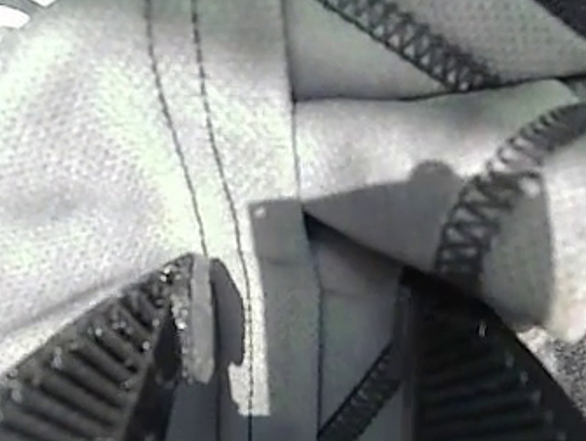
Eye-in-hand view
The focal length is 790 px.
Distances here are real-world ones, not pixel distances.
Measured point to point, point (509, 419) and point (572, 385) are 110 mm apart.
Looking at point (459, 419) and point (579, 363), the one further back is point (579, 363).
Depth-wise, of point (509, 419) and point (572, 385), the nearer is point (509, 419).
Point (434, 401) sits 97 mm from the camera.
The camera sees point (471, 417) at a depth of 95 mm.
The distance of point (471, 417) from point (434, 401) is about 4 mm.
